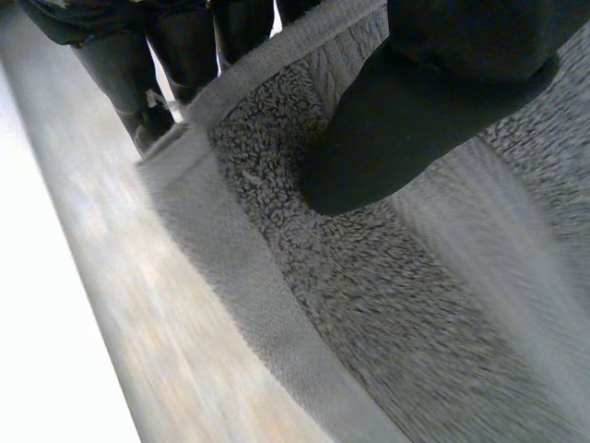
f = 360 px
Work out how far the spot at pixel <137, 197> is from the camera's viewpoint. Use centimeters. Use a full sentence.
The estimated depth of the spot at pixel <137, 197> from the camera is 71.7 centimeters.
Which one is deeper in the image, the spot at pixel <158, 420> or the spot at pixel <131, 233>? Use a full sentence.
Of the two, the spot at pixel <131, 233> and the spot at pixel <158, 420>, the farther is the spot at pixel <131, 233>.
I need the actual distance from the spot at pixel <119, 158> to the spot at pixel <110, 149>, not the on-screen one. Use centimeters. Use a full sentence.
Measured point to point, the spot at pixel <119, 158> and the spot at pixel <110, 149> are 3.8 centimeters apart.
